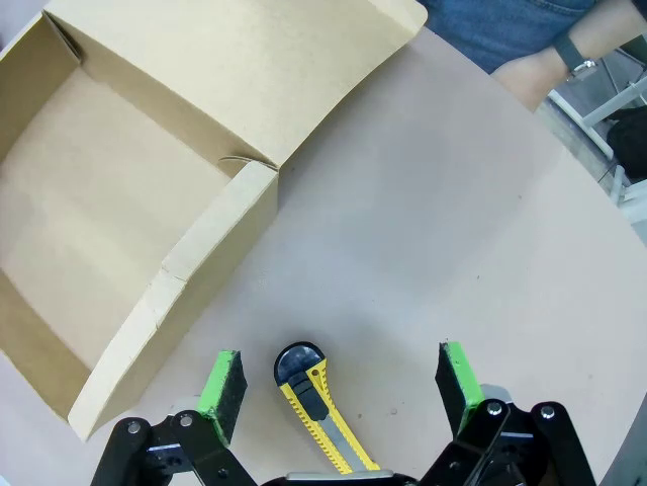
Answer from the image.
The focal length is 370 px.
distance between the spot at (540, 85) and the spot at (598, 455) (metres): 0.442
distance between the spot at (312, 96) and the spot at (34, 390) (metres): 0.227
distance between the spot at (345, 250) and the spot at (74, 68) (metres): 0.296
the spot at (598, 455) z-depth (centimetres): 26.5
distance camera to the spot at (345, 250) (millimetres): 264
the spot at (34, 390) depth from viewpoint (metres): 0.145
